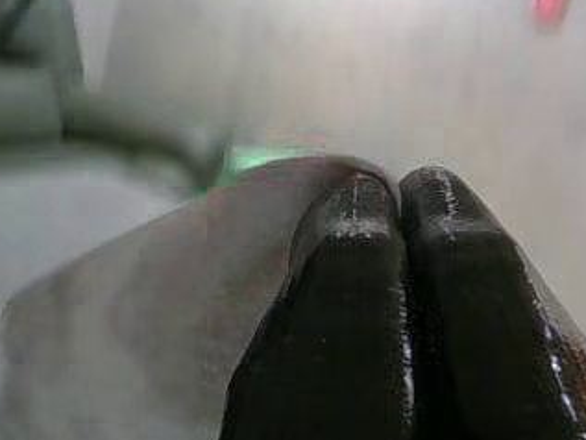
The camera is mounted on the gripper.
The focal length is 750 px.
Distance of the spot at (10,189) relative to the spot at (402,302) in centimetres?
80.8 cm
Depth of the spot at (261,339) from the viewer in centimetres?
6.7 cm
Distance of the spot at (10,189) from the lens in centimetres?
81.1 cm
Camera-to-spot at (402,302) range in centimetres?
6.6 cm
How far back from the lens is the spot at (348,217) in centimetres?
7.8 cm
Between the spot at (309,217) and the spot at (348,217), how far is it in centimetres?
0.5 cm
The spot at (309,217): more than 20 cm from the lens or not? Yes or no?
No
